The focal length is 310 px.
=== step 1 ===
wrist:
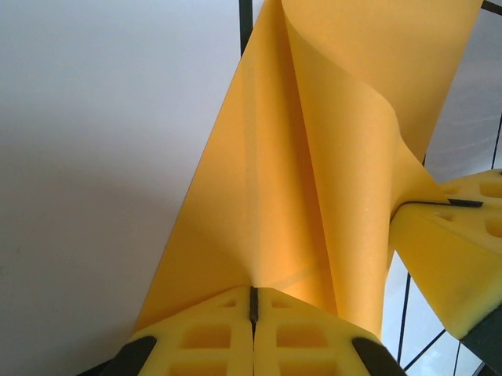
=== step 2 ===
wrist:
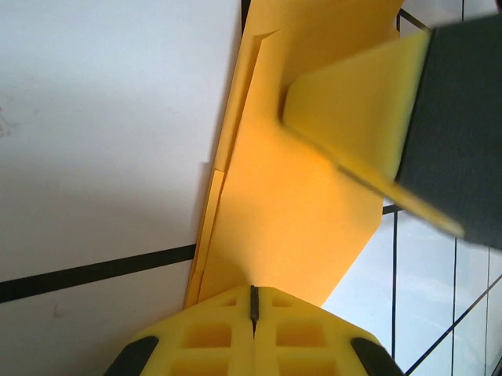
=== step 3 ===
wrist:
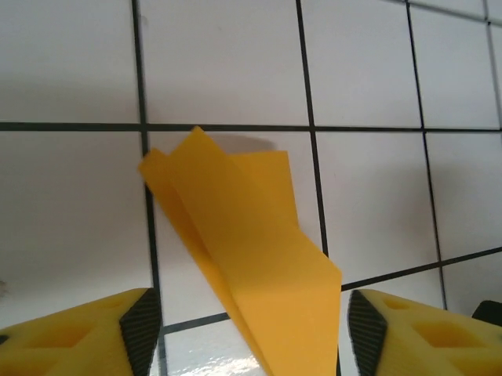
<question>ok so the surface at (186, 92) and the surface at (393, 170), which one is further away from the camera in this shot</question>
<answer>The surface at (393, 170), I'd say.</answer>
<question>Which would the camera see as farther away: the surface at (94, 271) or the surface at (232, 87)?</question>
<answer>The surface at (232, 87) is farther.</answer>
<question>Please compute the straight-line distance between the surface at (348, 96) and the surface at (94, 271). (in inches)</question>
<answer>About 7 inches apart.</answer>
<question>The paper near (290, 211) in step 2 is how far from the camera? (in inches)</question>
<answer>Its depth is about 4 inches.</answer>
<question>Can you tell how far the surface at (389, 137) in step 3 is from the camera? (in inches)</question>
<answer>Looks like 9 inches.</answer>
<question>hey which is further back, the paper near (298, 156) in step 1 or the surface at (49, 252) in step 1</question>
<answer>The paper near (298, 156) in step 1, it's more distant.</answer>
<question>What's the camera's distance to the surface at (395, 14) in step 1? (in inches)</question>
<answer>4 inches, roughly.</answer>
